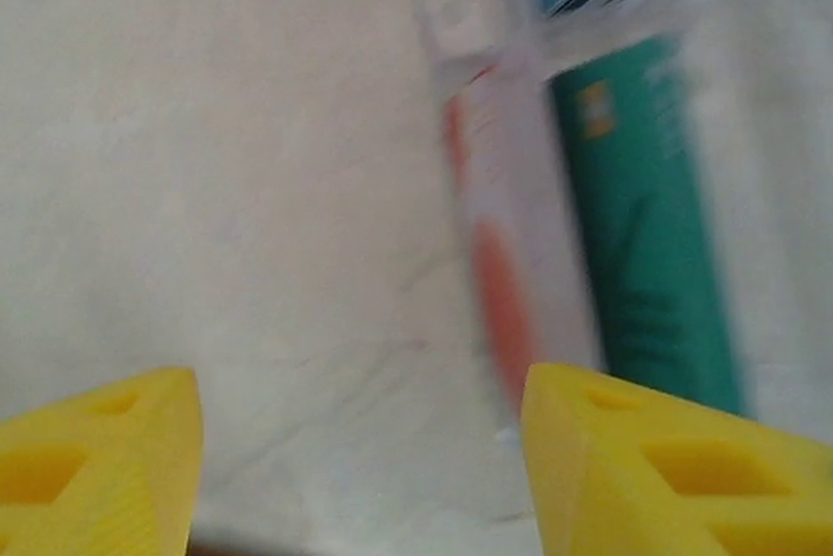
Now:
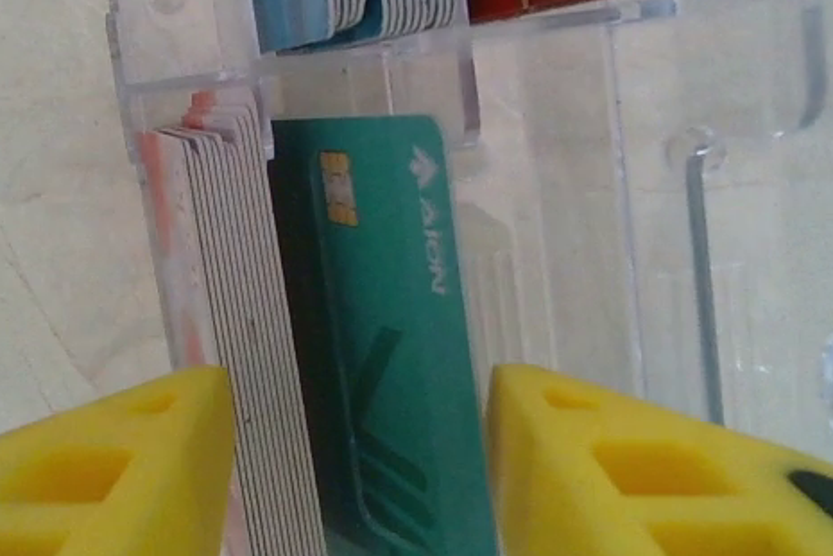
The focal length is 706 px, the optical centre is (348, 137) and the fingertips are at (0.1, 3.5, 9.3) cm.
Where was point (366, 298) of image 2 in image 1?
[622, 180]
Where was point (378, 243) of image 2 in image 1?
[627, 136]
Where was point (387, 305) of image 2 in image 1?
[637, 180]
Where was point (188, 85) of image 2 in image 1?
[479, 62]
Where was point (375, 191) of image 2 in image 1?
[628, 92]
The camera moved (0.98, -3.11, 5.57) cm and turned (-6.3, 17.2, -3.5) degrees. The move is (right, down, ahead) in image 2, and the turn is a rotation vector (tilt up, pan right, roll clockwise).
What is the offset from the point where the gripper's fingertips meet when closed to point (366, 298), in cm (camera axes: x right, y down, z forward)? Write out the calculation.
Same point in image 1: (622, 180)
Lens distortion: small
With the camera's turn undone = (622, 180) rotated by (6.3, -17.2, 3.5) degrees = (397, 111)
Parallax in y = 111 - 298 = -187 px
Pixels from centre = 111 - 137 = -26 px
Depth = (focal length · move down - pixels from centre · move ahead) / parallax = (706 · (-3.11) - (-26) · 5.57) / (-187) = (-2195.66 - (-144.82)) / (-187) = -2050.84 / (-187) = 11.0 cm
Right of the camera = (x - centre x) · depth / focal length = (366 - 348) · 11.0 / 706 = 0.3 cm
Down from the camera = (y - centre y) · depth / focal length = (298 - 137) · 11.0 / 706 = 2.5 cm
Offset = (right, down, depth) - fingertips = (0.3, 2.5, 11.0) - (0.1, 3.5, 9.3) = (0.2, -1.0, 1.7) cm
Between the fingers? no
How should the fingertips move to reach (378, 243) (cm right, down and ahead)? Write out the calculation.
Same point in image 1: (627, 136)
Lens distortion: small
With the camera's turn undone = (627, 136) rotated by (6.3, -17.2, 3.5) degrees = (404, 70)
Parallax in y = 70 - 243 = -173 px
Pixels from centre = 70 - 137 = -67 px
Depth = (focal length · move down - pixels from centre · move ahead) / parallax = (706 · (-3.11) - (-67) · 5.57) / (-173) = (-2195.66 - (-373.19)) / (-173) = -1822.47 / (-173) = 10.5 cm
Right of the camera = (x - centre x) · depth / focal length = (378 - 348) · 10.5 / 706 = 0.4 cm
Down from the camera = (y - centre y) · depth / focal length = (243 - 137) · 10.5 / 706 = 1.6 cm
Offset = (right, down, depth) - fingertips = (0.4, 1.6, 10.5) - (0.1, 3.5, 9.3) = (0.3, -1.9, 1.2) cm
Between the fingers? no
